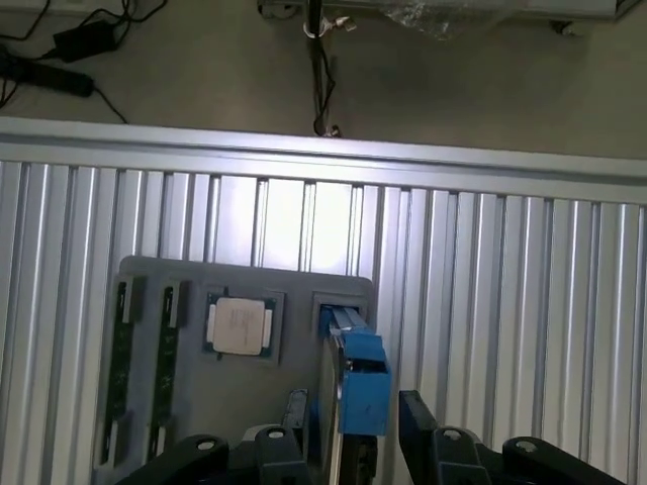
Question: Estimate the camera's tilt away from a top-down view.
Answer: 3 deg.

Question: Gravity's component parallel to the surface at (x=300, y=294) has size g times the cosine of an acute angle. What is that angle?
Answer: 89 deg.

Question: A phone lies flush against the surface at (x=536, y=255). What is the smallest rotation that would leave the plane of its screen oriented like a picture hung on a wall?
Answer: 90 deg.

